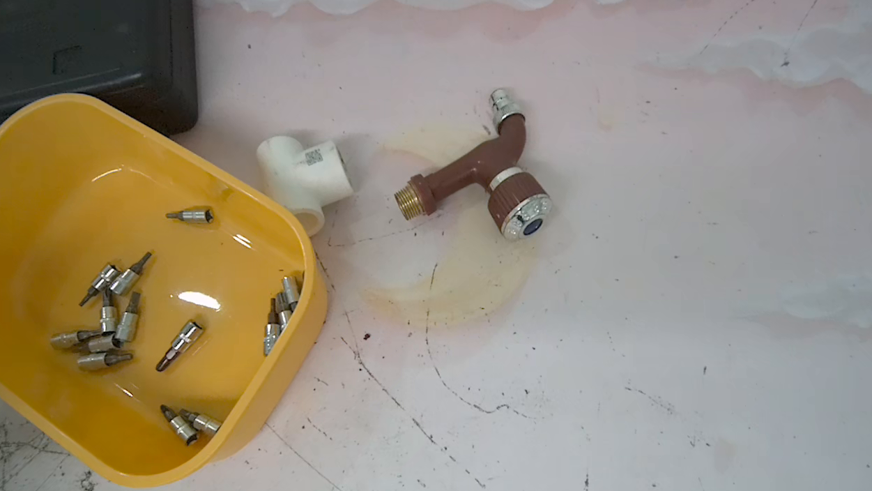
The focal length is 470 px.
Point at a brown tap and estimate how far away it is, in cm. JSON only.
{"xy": [488, 167], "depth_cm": 32.3}
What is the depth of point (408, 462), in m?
0.299
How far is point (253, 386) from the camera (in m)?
0.250
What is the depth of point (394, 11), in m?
0.391
